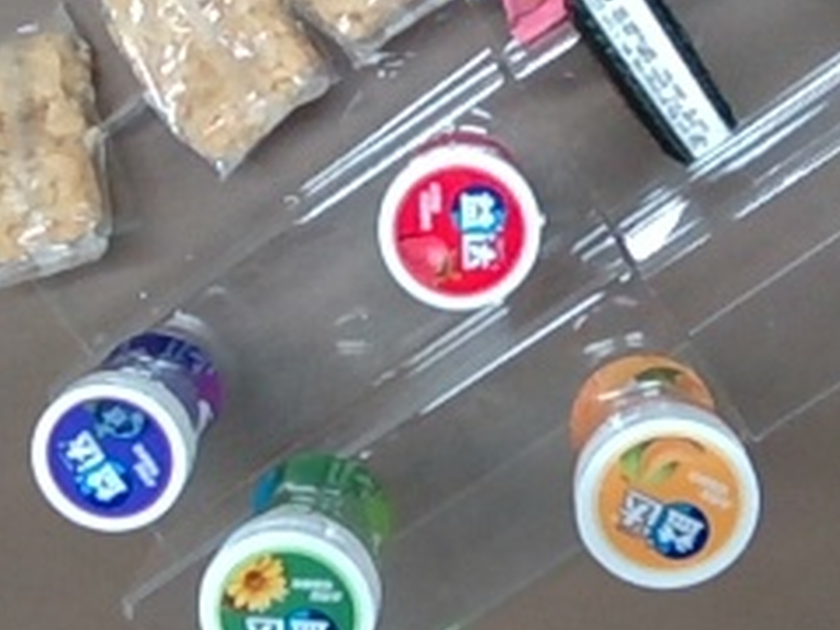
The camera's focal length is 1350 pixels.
Question: Judging by the image, how wide do you think the jar seen at (666,477) is?
Answer: Approx. 0.053 m.

Question: I want to know how far the jar seen at (666,477) is from the camera.
Answer: Approx. 0.402 m.

Question: please estimate depth for the lid seen at (292,593)
Answer: Approx. 0.417 m.

Question: The jar seen at (666,477) to the lid seen at (292,593), how far?
Answer: Approx. 0.120 m.

